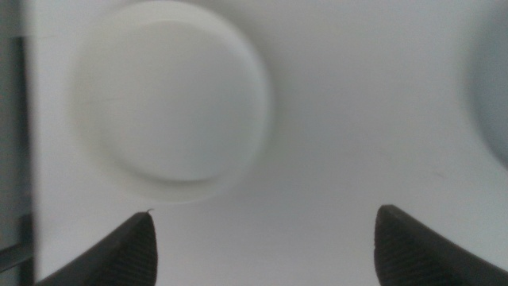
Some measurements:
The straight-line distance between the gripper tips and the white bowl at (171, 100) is 25.1 centimeters.
